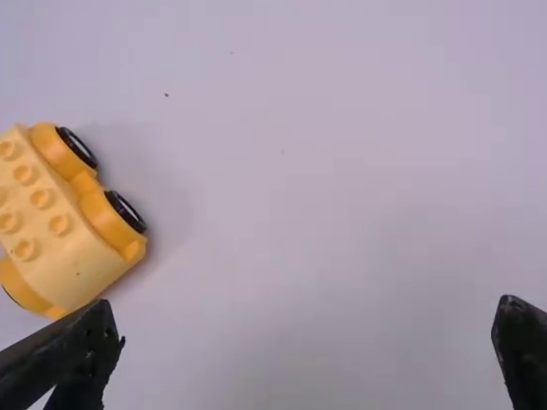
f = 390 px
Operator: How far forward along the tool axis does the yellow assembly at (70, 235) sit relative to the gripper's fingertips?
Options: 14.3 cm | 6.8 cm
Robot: 6.8 cm
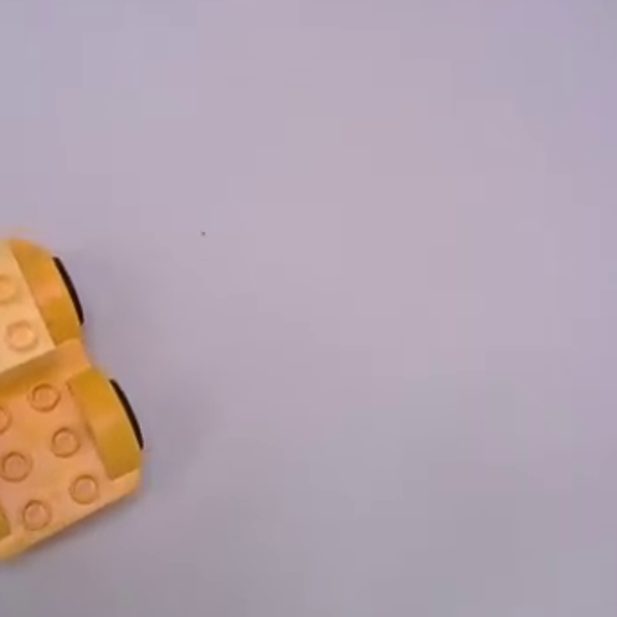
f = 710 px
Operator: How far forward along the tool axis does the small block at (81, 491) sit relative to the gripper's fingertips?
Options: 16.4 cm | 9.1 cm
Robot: 9.1 cm
